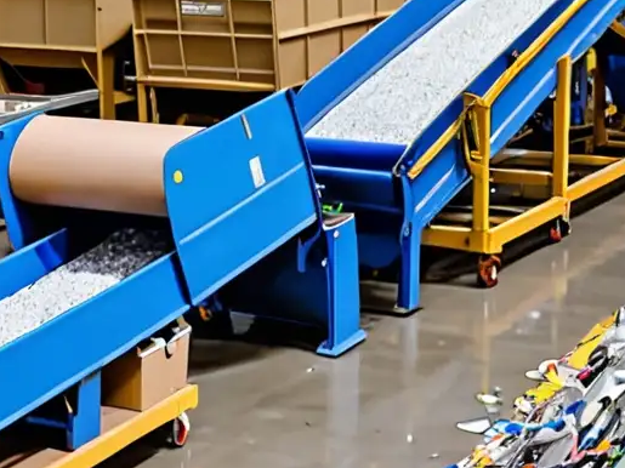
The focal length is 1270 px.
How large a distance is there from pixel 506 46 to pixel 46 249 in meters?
3.20

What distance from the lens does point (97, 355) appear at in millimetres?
4716

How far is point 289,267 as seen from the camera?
6365 mm

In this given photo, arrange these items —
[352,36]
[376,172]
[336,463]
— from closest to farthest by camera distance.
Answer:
[336,463] → [376,172] → [352,36]

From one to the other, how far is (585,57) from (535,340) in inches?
214

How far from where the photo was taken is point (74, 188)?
535 centimetres

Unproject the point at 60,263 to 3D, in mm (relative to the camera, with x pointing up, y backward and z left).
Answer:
(-128, -5531, 1097)

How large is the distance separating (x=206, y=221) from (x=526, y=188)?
4720 mm

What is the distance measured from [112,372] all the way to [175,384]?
29cm

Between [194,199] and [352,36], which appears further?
[352,36]

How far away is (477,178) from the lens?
7.24 meters

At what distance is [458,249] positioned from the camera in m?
7.57

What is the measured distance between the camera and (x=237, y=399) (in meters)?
5.82

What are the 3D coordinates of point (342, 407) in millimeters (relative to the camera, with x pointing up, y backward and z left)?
(-768, -5678, -134)

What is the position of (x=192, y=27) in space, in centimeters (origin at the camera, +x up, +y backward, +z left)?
(146, -887, 85)

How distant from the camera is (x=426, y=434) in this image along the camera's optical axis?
535cm

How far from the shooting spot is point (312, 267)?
6.35 m

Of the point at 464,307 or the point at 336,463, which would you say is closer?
the point at 336,463

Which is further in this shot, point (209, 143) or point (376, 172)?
point (376, 172)

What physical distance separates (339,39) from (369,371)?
3.96 m

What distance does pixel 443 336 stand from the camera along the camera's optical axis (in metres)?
6.60

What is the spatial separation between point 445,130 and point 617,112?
479cm

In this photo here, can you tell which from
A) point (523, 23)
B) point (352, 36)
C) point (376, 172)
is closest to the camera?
point (376, 172)
